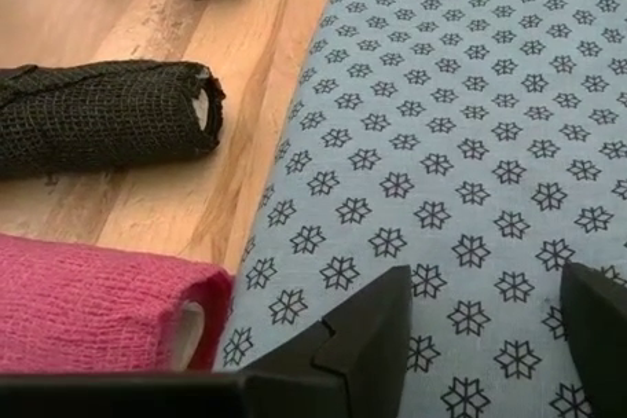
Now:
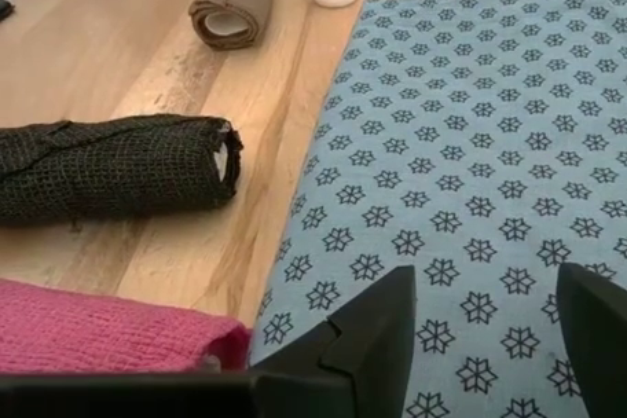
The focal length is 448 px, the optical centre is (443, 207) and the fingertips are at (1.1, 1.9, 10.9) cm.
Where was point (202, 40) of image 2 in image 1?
out of view
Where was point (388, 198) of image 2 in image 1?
[376, 141]
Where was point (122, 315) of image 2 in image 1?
[95, 261]
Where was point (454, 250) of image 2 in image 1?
[445, 194]
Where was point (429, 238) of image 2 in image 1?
[419, 181]
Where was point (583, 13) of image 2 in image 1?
out of view
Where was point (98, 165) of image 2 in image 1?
[68, 112]
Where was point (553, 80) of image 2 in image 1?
[551, 20]
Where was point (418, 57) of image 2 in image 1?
out of view
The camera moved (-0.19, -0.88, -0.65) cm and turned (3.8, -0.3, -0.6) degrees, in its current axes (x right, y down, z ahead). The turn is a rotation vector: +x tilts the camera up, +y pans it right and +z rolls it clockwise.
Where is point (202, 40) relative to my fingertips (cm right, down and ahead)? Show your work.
In image 1: out of view, so can't triangulate
Depth by eye ~ 26.5 cm
Right of the camera ~ -14.4 cm
Down from the camera ~ -10.0 cm
Offset = (right, down, depth) - fingertips = (-14.4, -10.0, 26.5) - (1.1, 1.9, 10.9) = (-15.5, -11.9, 15.6) cm
Between the fingers? no
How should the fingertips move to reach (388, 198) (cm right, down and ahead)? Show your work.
In image 1: (376, 141)
Lens distortion: small
Corrected for the turn = (376, 141) rotated by (-3.8, 0.3, 0.6) degrees = (379, 170)
Disparity in y = 170 - 198 = -28 px
Pixels from centre = 170 - 207 = -37 px
Depth = (focal length * move down - pixels from centre * move ahead) / disparity = (448 * (-0.88) - (-37) * (-0.65)) / (-28) = (-394.24 - 24.05) / (-28) = -418.29 / (-28) = 14.9 cm
Right of the camera = (x - centre x) * depth / focal length = (388 - 443) * 14.9 / 448 = -1.8 cm
Down from the camera = (y - centre y) * depth / focal length = (198 - 207) * 14.9 / 448 = -0.3 cm
Offset = (right, down, depth) - fingertips = (-1.8, -0.3, 14.9) - (1.1, 1.9, 10.9) = (-2.9, -2.2, 4.0) cm
Between the fingers? no
